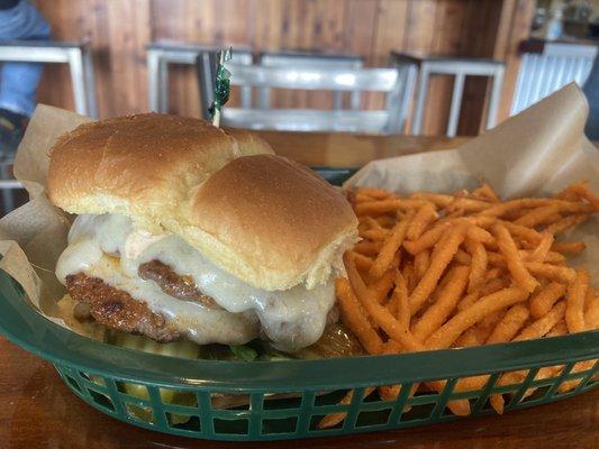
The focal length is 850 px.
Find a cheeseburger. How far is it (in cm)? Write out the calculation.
Position in the image: (197, 232)
Opposite edges: (48, 181), (332, 280)
Apparent span = √((332 − 48)² + (280 − 181)²) = 301 px
True span ≈ 10.9 cm
Depth = focal length × true span ÷ apparent span = 850 × 10.9 ÷ 301 = 30.8 cm
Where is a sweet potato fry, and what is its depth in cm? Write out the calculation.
Position in the image: (474, 315)
Opposite edges: (426, 345), (522, 289)
Apparent span = √((522 − 426)² + (345 − 289)²) = 111 px
True span ≈ 4.3 cm
Depth = focal length × true span ÷ apparent span = 850 × 4.3 ÷ 111 = 32.9 cm
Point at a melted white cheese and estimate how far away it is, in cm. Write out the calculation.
Position in the image: (214, 282)
Opposite edges: (70, 239), (321, 331)
Apparent span = √((321 − 70)² + (331 − 239)²) = 267 px
True span ≈ 9.8 cm
Depth = focal length × true span ÷ apparent span = 850 × 9.8 ÷ 267 = 31.2 cm
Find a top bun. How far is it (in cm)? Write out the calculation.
Position in the image: (208, 194)
Opposite edges: (55, 145), (352, 244)
Apparent span = √((352 − 55)² + (244 − 145)²) = 313 px
True span ≈ 11.1 cm
Depth = focal length × true span ÷ apparent span = 850 × 11.1 ÷ 313 = 30.1 cm
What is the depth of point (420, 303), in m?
0.343
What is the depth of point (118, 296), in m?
0.315
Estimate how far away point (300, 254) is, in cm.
29.6
